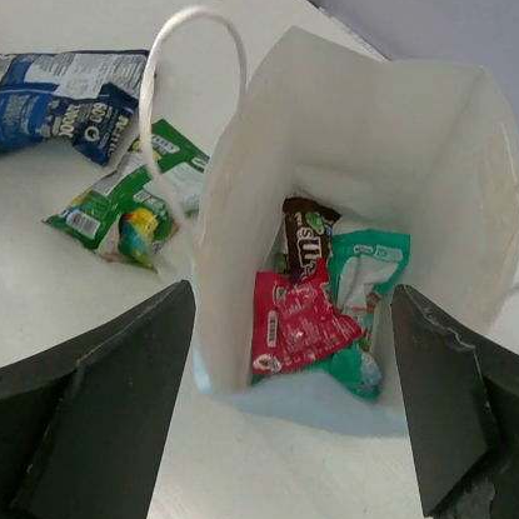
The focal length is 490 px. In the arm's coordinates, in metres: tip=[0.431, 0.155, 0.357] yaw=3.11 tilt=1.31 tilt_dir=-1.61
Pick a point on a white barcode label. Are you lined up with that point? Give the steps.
White barcode label: pixel (78, 220)
Going straight down, the gripper lands at: (284, 404)
Offset right in the picture ~ -0.207 m
Offset up in the picture ~ 0.165 m
Picture right, in the arm's axes = (cos(yaw), sin(yaw)) = (cos(3.11), sin(3.11)) = (-1.000, 0.032)
Picture up, in the arm's axes = (-sin(yaw), cos(yaw)) = (-0.032, -1.000)
Move = offset right * picture right + offset up * picture up = -0.207 * (-1.000, 0.032) + 0.165 * (-0.032, -1.000) = (0.202, -0.172) m
Goal = tip + move = (0.431, 0.155) + (0.202, -0.172) = (0.633, -0.017) m
Distance to move = sqrt(0.202**2 + (-0.172)**2) = 0.265 m
Lined up (within 0.02 m)? 0.265 >= 0.02, so no
